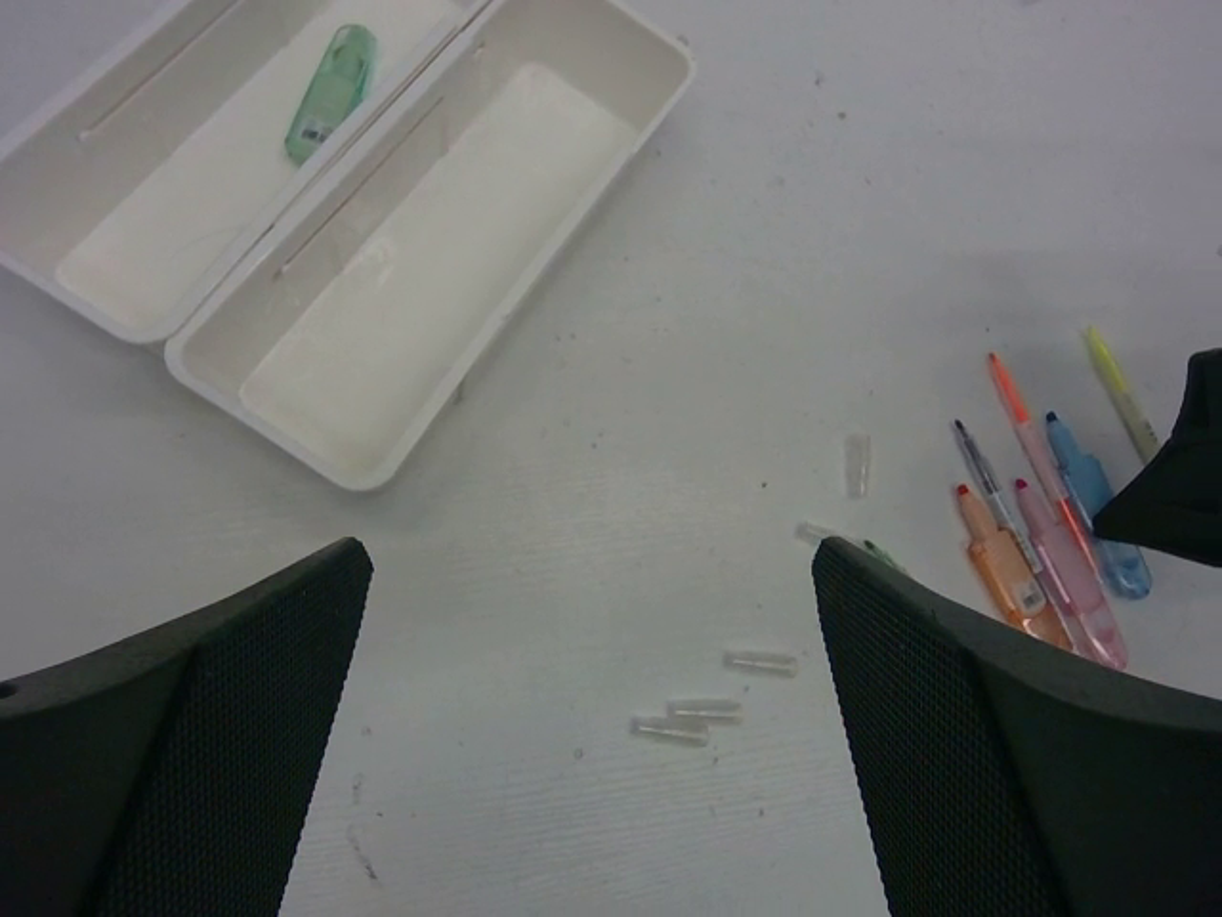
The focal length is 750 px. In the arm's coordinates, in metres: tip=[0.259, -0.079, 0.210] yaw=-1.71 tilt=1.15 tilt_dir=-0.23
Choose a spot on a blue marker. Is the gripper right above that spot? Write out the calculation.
Blue marker: pixel (1121, 564)
Where the gripper would land: (501, 645)
Error right in the image ≈ 0.344 m
Error up in the image ≈ 0.049 m
Image right, in the arm's axes = (cos(yaw), sin(yaw)) = (cos(-1.71), sin(-1.71)) = (-0.139, -0.990)
Image up, in the arm's axes = (-sin(yaw), cos(yaw)) = (0.990, -0.139)
Move = error right × image right + error up × image up = 0.344 × (-0.139, -0.990) + 0.049 × (0.990, -0.139) = (0.001, -0.347) m
Target = tip + move = (0.259, -0.079) + (0.001, -0.347) = (0.260, -0.426) m
Distance to move = √(0.001² + (-0.347)²) = 0.347 m
Lined up (within 0.02 m)? 0.347 ≥ 0.02, so no
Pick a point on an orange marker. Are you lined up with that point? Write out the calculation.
Orange marker: pixel (1033, 444)
Where the gripper would land: (501, 645)
Error right in the image ≈ 0.301 m
Error up in the image ≈ 0.118 m
Image right, in the arm's axes = (cos(yaw), sin(yaw)) = (cos(-1.71), sin(-1.71)) = (-0.139, -0.990)
Image up, in the arm's axes = (-sin(yaw), cos(yaw)) = (0.990, -0.139)
Move = error right × image right + error up × image up = 0.301 × (-0.139, -0.990) + 0.118 × (0.990, -0.139) = (0.075, -0.314) m
Target = tip + move = (0.259, -0.079) + (0.075, -0.314) = (0.334, -0.393) m
Distance to move = √(0.075² + (-0.314)²) = 0.323 m
Lined up (within 0.02 m)? 0.323 ≥ 0.02, so no
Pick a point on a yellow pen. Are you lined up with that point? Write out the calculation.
Yellow pen: pixel (1104, 363)
Where the gripper would land: (501, 645)
Error right in the image ≈ 0.357 m
Error up in the image ≈ 0.173 m
Image right, in the arm's axes = (cos(yaw), sin(yaw)) = (cos(-1.71), sin(-1.71)) = (-0.139, -0.990)
Image up, in the arm's axes = (-sin(yaw), cos(yaw)) = (0.990, -0.139)
Move = error right × image right + error up × image up = 0.357 × (-0.139, -0.990) + 0.173 × (0.990, -0.139) = (0.122, -0.377) m
Target = tip + move = (0.259, -0.079) + (0.122, -0.377) = (0.381, -0.456) m
Distance to move = √(0.122² + (-0.377)²) = 0.396 m
Lined up (within 0.02 m)? 0.396 ≥ 0.02, so no
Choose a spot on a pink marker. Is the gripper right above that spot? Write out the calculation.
Pink marker: pixel (1075, 583)
Where the gripper would land: (501, 645)
Error right in the image ≈ 0.309 m
Error up in the image ≈ 0.037 m
Image right, in the arm's axes = (cos(yaw), sin(yaw)) = (cos(-1.71), sin(-1.71)) = (-0.139, -0.990)
Image up, in the arm's axes = (-sin(yaw), cos(yaw)) = (0.990, -0.139)
Move = error right × image right + error up × image up = 0.309 × (-0.139, -0.990) + 0.037 × (0.990, -0.139) = (-0.006, -0.311) m
Target = tip + move = (0.259, -0.079) + (-0.006, -0.311) = (0.253, -0.390) m
Distance to move = √((-0.006)² + (-0.311)²) = 0.311 m
Lined up (within 0.02 m)? 0.311 ≥ 0.02, so no
